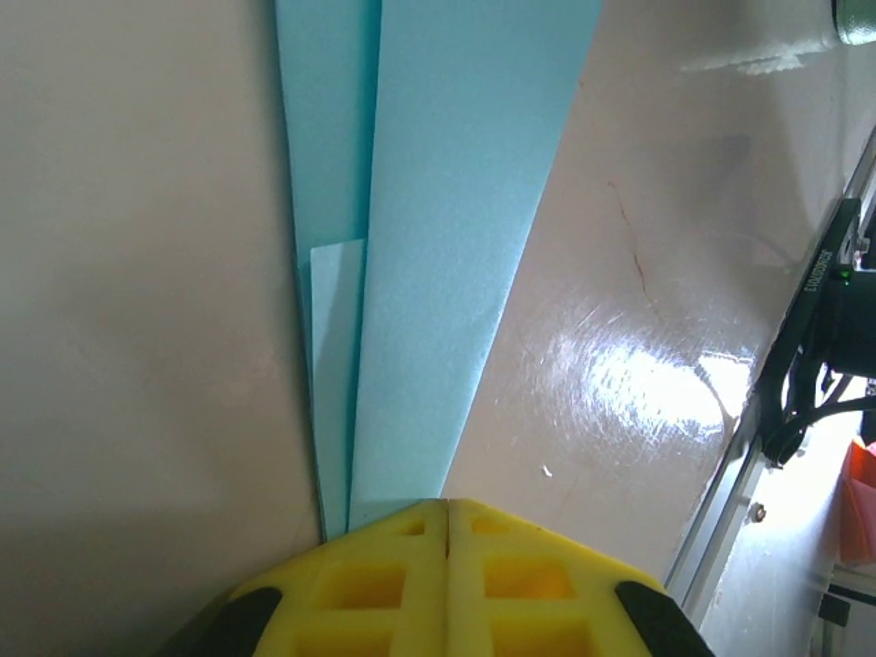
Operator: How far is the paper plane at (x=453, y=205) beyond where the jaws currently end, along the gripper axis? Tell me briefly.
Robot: 1.6 cm in the pointing direction.
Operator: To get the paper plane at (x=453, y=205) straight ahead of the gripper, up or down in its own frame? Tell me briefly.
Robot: It's up in the gripper's frame.
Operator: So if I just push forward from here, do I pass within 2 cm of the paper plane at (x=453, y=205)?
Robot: no
